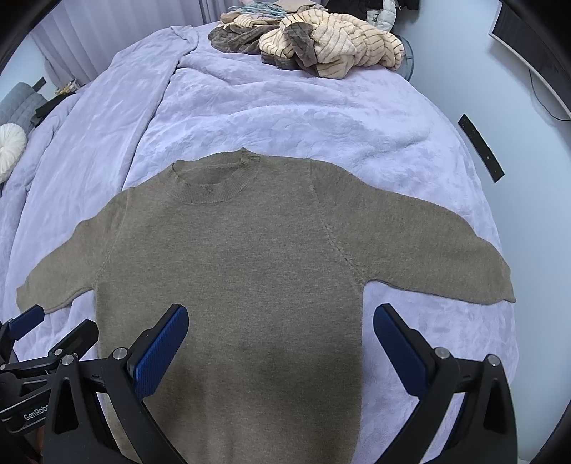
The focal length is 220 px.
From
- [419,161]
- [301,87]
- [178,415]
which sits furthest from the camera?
[301,87]

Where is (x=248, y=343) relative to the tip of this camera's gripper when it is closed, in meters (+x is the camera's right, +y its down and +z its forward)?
(-0.040, 0.086, 0.118)

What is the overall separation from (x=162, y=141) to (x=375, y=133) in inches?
15.76

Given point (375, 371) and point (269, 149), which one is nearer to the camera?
point (375, 371)

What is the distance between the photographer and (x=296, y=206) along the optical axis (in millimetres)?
299

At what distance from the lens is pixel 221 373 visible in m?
0.23

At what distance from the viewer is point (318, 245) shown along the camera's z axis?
28.3 centimetres

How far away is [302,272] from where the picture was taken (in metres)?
0.28

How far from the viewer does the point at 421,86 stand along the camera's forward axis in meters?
0.96

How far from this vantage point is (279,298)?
266 millimetres

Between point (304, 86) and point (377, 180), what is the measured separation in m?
0.25

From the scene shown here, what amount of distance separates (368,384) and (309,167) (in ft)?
1.01

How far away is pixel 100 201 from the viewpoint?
0.33 m

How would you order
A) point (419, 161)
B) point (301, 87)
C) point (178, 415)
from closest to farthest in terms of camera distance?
point (178, 415)
point (419, 161)
point (301, 87)

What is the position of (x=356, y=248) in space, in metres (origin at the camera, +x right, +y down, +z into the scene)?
(0.099, 0.007, 0.275)

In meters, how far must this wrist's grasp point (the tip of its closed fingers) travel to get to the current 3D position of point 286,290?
0.14

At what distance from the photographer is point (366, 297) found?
258mm

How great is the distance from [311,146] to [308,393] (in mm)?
352

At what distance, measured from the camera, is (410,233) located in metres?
0.27

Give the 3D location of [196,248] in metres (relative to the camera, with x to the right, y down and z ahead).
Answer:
(-0.116, 0.007, 0.289)

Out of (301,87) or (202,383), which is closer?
(202,383)

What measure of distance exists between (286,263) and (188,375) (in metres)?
0.20

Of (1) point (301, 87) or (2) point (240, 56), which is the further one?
(2) point (240, 56)

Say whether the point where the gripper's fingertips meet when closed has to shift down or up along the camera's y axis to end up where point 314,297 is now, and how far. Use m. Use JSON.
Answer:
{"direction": "down", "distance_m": 0.030}

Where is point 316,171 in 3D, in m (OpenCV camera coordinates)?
(0.053, -0.105, 0.307)

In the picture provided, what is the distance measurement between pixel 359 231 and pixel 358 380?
19.5 centimetres

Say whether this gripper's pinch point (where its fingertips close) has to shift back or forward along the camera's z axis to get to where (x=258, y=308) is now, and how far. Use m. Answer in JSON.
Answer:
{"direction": "forward", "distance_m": 0.133}
